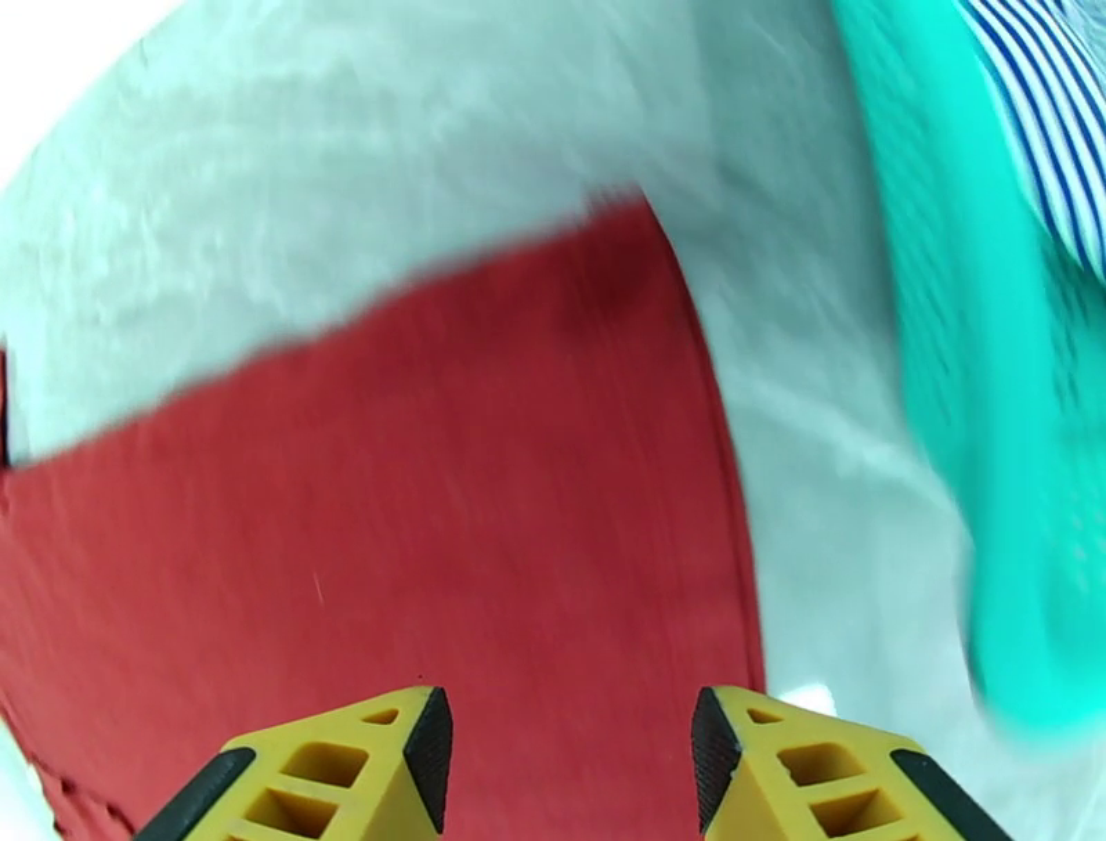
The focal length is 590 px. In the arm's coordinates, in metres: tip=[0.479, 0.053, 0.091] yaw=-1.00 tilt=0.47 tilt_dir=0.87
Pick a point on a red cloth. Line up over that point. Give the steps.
Red cloth: at (474, 491)
Where the gripper would land: (618, 579)
Error right in the picture ≈ -0.044 m
Error up in the picture ≈ 0.026 m
Picture right, in the arm's axes = (cos(yaw), sin(yaw)) = (cos(-1.00), sin(-1.00)) = (0.540, -0.841)
Picture up, in the arm's axes = (-sin(yaw), cos(yaw)) = (0.841, 0.540)
Move = error right × picture right + error up × picture up = -0.044 × (0.540, -0.841) + 0.026 × (0.841, 0.540) = (-0.002, 0.051) m
Goal = tip + move = (0.479, 0.053) + (-0.002, 0.051) = (0.477, 0.104) m
Length of the move = √((-0.002)² + 0.051²) = 0.051 m
Lined up before the move (within 0.02 m)? 0.051 ≥ 0.02, so no
